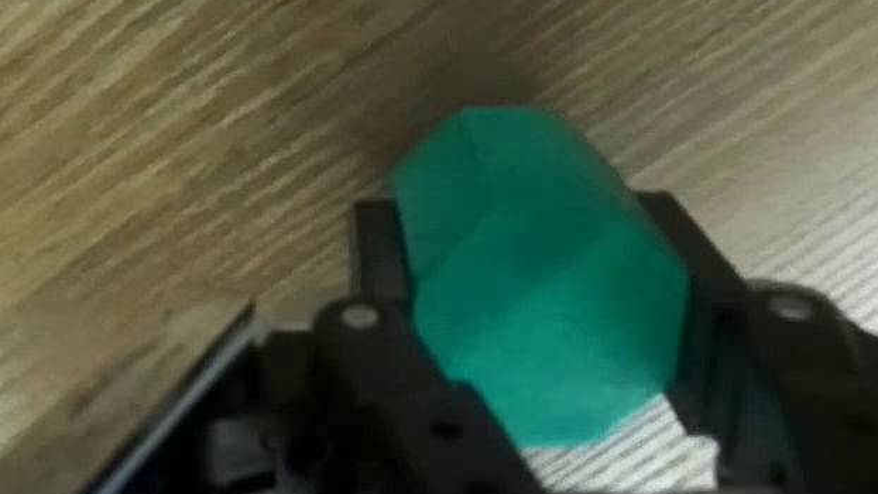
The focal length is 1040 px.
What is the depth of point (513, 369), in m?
0.144
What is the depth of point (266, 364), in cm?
12.4
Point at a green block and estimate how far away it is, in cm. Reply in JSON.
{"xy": [548, 271], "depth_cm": 14.0}
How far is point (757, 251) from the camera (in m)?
0.202
